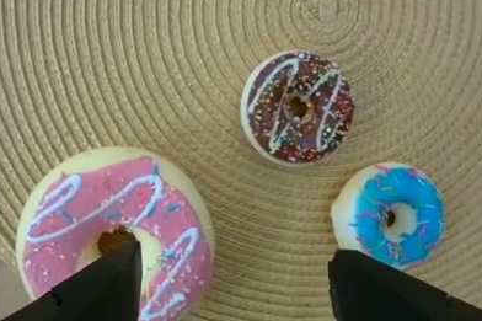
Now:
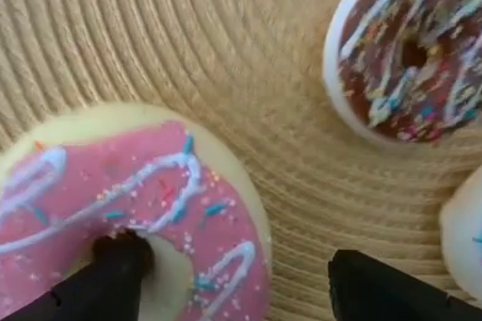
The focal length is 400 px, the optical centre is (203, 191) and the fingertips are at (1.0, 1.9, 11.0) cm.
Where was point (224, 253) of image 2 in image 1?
[179, 235]
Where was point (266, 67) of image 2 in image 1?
[207, 119]
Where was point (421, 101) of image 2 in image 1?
[300, 137]
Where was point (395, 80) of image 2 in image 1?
[282, 125]
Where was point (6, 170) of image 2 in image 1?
[45, 190]
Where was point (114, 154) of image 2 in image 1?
[110, 177]
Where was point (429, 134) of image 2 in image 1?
[308, 156]
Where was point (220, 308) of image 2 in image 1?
[178, 271]
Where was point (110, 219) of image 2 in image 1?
[108, 217]
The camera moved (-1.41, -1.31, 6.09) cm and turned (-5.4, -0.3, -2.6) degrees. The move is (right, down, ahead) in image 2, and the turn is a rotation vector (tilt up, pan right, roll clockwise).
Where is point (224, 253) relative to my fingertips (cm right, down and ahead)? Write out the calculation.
Same point in image 1: (179, 235)
Lens distortion: small
Corrected for the turn = (179, 235) rotated by (5.4, 0.3, 2.6) degrees = (180, 196)
Shift in y = 196 − 253 = -57 px
Pixels from centre = 196 − 191 = 5 px
Depth = (focal length × move down − pixels from centre × move ahead) ÷ shift = (400 × (-1.31) − 5 × 6.09) ÷ (-57) = (-524 − 30.45) ÷ (-57) = -554.45 ÷ (-57) = 9.7 cm
Right of the camera = (x − centre x) × depth ÷ focal length = (224 − 203) × 9.7 ÷ 400 = 0.5 cm
Down from the camera = (y − centre y) × depth ÷ focal length = (253 − 191) × 9.7 ÷ 400 = 1.5 cm
Offset = (right, down, depth) − fingertips = (0.5, 1.5, 9.7) − (1.0, 1.9, 11.0) = (-0.5, -0.4, -1.3) cm
Between the fingers? yes
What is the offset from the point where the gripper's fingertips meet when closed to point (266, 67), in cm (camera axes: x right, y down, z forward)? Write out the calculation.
Same point in image 1: (207, 119)
Lens distortion: small
Corrected for the turn = (207, 119) rotated by (5.4, 0.3, 2.6) degrees = (213, 80)
Shift in x = 213 − 266 = -53 px
Pixels from centre = 213 − 203 = 10 px
Depth = (focal length × move right − pixels from centre × move ahead) ÷ shift = (400 × (-1.41) − 10 × 6.09) ÷ (-53) = (-564 − 60.9) ÷ (-53) = -624.9 ÷ (-53) = 11.8 cm
Right of the camera = (x − centre x) × depth ÷ focal length = (266 − 203) × 11.8 ÷ 400 = 1.9 cm
Down from the camera = (y − centre y) × depth ÷ focal length = (67 − 191) × 11.8 ÷ 400 = -3.7 cm
Offset = (right, down, depth) − fingertips = (1.9, -3.7, 11.8) − (1.0, 1.9, 11.0) = (0.9, -5.6, 0.8) cm
Between the fingers? no
